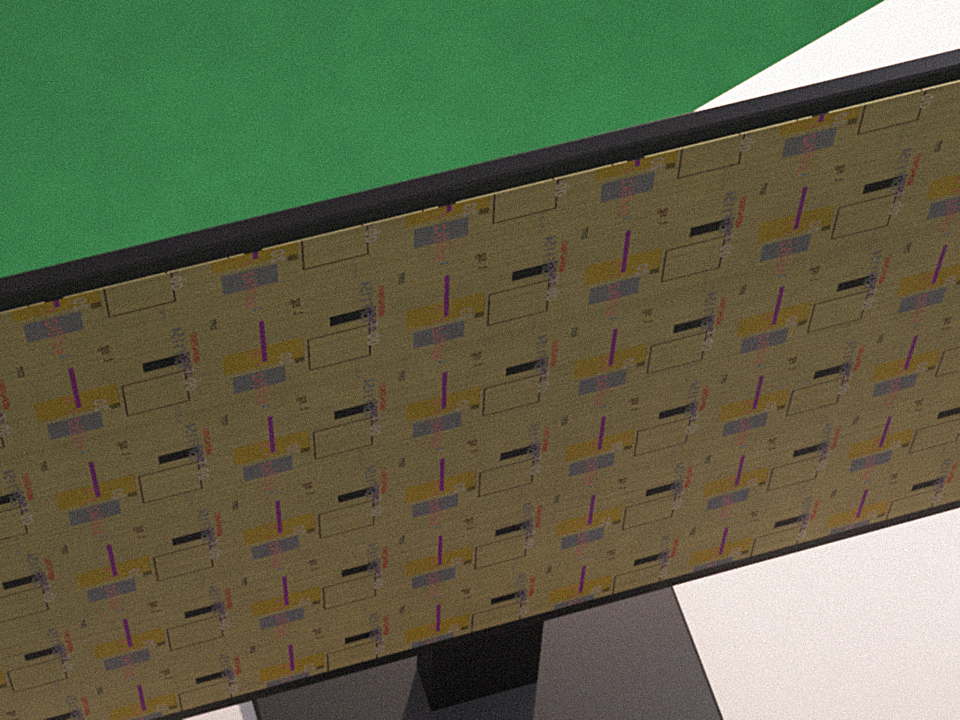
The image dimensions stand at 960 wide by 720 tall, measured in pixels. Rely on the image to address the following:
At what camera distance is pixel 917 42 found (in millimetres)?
1524

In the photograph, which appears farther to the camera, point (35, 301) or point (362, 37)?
point (362, 37)

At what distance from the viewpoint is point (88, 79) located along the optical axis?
8.281 feet

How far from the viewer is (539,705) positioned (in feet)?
4.253

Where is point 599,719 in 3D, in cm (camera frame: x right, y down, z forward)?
(5.9, 17.7, 129.3)

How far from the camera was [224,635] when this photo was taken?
1126 mm

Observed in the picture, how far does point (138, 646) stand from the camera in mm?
1109

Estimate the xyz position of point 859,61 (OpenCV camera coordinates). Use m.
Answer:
(0.219, -0.172, 1.516)

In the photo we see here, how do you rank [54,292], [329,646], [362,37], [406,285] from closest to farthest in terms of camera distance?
[54,292] → [406,285] → [329,646] → [362,37]

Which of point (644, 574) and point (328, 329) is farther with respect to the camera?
point (644, 574)

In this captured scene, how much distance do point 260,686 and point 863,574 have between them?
341 millimetres

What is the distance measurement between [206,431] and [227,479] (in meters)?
0.041

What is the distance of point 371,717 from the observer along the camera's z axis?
4.235ft

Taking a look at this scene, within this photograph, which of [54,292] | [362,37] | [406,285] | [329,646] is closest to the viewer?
[54,292]

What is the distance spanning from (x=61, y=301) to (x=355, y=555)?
26.3cm

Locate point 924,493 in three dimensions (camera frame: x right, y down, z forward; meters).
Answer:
(0.207, 0.062, 1.224)

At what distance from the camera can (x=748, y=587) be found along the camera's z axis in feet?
4.406

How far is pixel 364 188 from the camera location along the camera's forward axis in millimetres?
2468

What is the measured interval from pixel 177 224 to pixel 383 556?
1372 mm

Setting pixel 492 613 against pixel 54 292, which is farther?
pixel 492 613

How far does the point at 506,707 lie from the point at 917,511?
224mm

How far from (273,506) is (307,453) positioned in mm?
39

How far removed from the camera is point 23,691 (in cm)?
111.3
